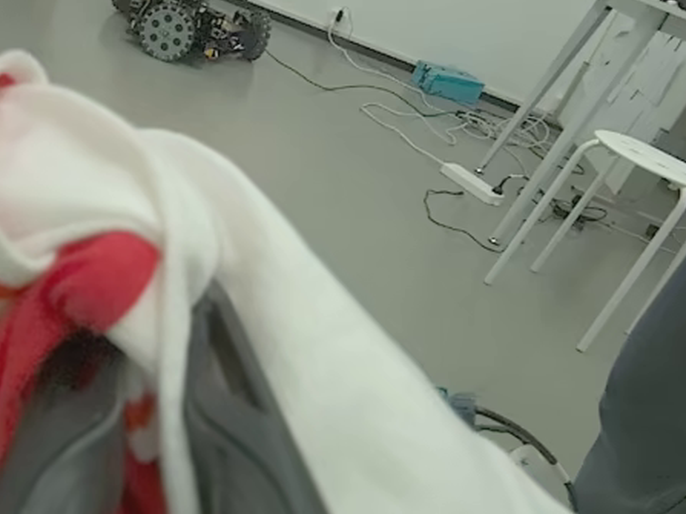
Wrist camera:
Distance from camera: which is greater, the point at 366,77 or the point at 376,212?
=> The point at 366,77
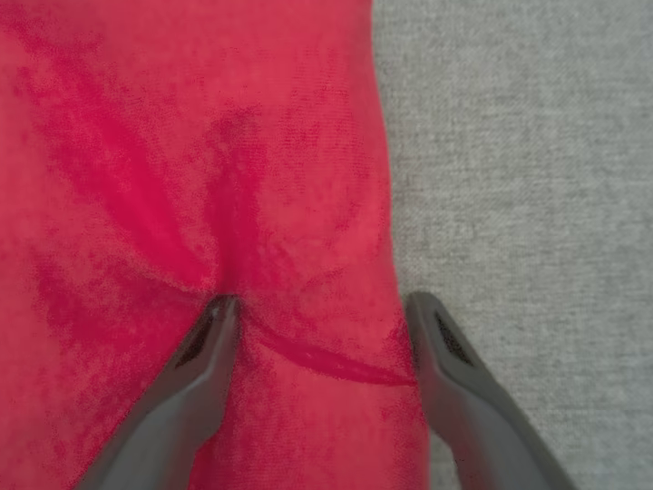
Distance from camera: which is greater, the point at 387,98 or the point at 219,422?
=> The point at 387,98
